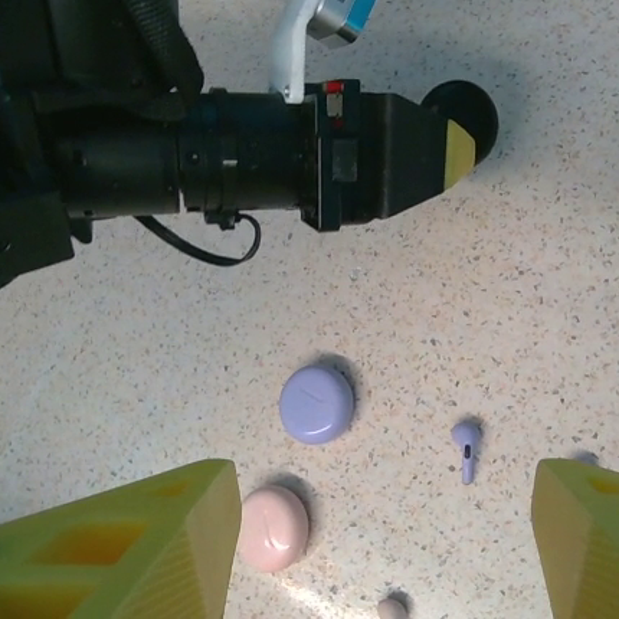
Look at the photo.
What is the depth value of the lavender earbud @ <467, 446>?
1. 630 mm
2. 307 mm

2

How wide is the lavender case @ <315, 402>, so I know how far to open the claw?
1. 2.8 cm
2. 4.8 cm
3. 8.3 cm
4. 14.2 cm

2

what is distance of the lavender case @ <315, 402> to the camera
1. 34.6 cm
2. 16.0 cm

1

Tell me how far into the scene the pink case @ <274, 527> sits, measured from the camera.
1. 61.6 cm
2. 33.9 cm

2

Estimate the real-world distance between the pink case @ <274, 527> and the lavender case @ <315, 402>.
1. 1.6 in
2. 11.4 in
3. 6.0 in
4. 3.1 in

4

